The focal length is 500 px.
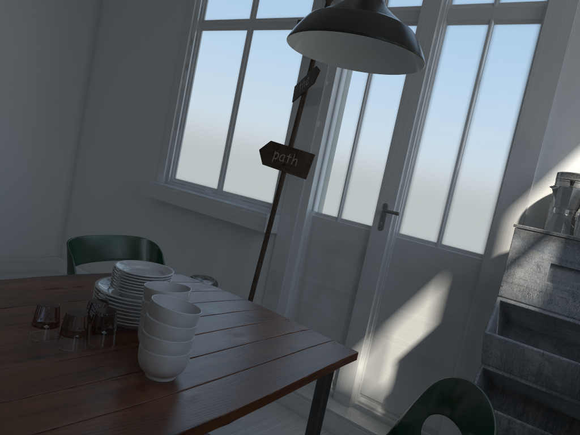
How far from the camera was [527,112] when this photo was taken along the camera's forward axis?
2683mm

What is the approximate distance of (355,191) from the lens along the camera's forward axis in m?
3.39

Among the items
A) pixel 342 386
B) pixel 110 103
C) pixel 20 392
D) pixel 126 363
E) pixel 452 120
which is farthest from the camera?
pixel 110 103

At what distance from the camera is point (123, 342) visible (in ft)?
5.09

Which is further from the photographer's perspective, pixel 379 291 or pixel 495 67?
pixel 379 291

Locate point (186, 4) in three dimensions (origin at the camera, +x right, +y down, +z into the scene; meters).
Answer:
(-0.91, -1.95, 4.41)

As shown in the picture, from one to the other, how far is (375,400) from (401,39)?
220cm

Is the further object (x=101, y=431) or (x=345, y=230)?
(x=345, y=230)

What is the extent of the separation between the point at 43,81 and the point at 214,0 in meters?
1.98

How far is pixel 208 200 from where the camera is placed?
392 cm

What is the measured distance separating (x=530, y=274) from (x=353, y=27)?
1.24 m

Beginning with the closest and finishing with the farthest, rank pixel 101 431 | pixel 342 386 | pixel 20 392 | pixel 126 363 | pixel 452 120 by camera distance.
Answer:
pixel 101 431 < pixel 20 392 < pixel 126 363 < pixel 452 120 < pixel 342 386

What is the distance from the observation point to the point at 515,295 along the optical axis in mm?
2095

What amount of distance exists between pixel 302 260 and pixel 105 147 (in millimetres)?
2647

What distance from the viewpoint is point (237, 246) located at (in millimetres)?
3925

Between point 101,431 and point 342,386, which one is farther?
point 342,386

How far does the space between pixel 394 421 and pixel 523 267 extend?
1498 millimetres

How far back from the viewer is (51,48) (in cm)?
495

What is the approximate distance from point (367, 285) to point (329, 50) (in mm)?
1457

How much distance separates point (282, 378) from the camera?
5.02ft

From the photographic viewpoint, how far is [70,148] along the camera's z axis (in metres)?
5.33

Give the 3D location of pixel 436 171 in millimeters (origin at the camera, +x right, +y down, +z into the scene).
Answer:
(893, -332, 3050)

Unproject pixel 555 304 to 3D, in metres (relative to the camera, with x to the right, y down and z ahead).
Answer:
(1.06, 0.31, 2.00)
